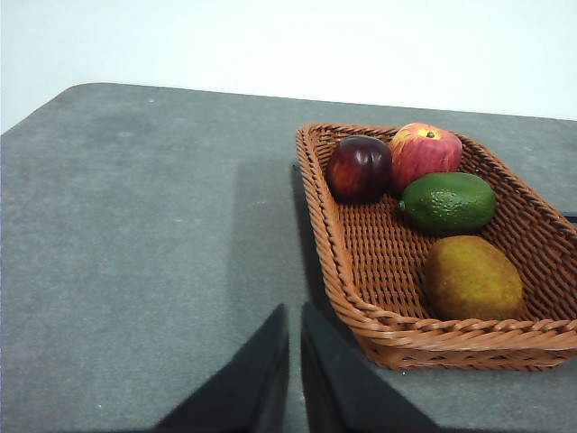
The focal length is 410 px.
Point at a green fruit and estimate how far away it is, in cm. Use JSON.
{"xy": [453, 202], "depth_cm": 33.8}
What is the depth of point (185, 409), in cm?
7.2
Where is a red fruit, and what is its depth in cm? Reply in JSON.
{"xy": [359, 162], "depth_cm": 37.0}
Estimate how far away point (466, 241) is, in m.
0.279
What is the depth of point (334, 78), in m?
0.701
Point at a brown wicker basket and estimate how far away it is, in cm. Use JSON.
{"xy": [371, 253], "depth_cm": 33.5}
